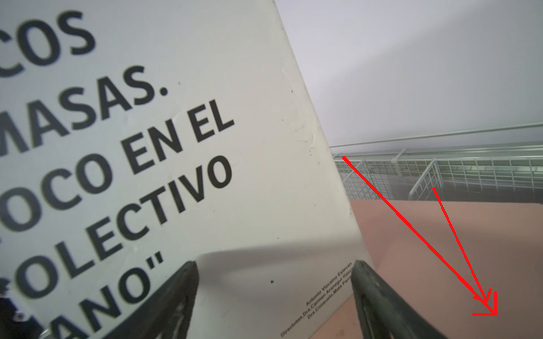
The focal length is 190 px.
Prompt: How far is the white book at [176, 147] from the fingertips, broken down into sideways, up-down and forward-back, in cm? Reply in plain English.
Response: For the tool tip to get to the white book at [176, 147], move it 4.8 centimeters left, 5.1 centimeters up and 2.9 centimeters forward.

